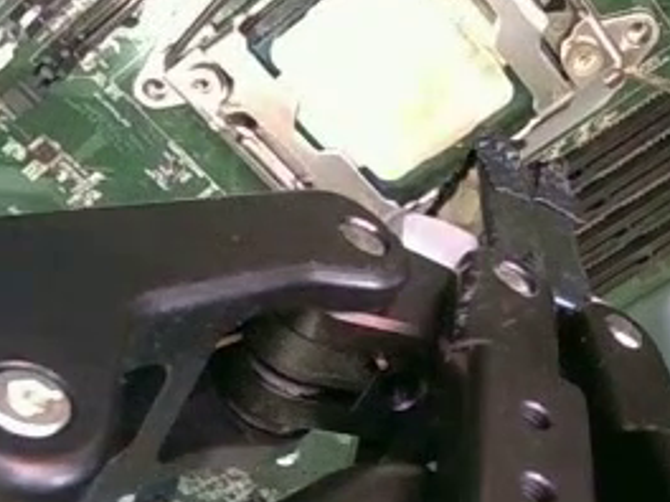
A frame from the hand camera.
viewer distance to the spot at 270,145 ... 23.3 centimeters
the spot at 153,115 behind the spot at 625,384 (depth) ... 12.7 centimeters
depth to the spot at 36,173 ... 24.9 centimeters
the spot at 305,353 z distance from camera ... 10.7 centimeters
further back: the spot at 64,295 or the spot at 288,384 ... the spot at 288,384
